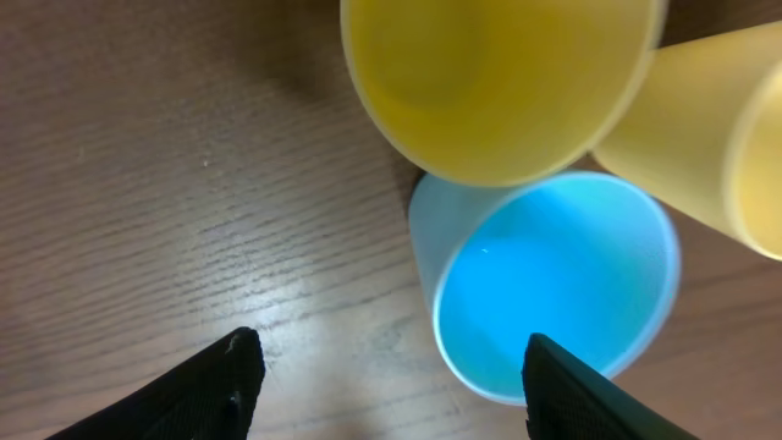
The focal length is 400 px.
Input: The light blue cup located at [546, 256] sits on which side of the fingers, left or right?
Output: Right
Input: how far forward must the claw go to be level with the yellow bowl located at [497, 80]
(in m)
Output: Approx. 0.088 metres
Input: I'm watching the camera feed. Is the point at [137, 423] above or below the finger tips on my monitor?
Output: Below
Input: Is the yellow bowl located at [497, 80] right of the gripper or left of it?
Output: Right
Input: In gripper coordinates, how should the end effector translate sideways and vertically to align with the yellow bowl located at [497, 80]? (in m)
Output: Right by 0.042 metres, up by 0.056 metres
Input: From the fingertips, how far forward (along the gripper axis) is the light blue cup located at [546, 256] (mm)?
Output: Approx. 76 millimetres
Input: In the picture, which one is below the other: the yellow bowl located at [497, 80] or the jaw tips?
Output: The jaw tips
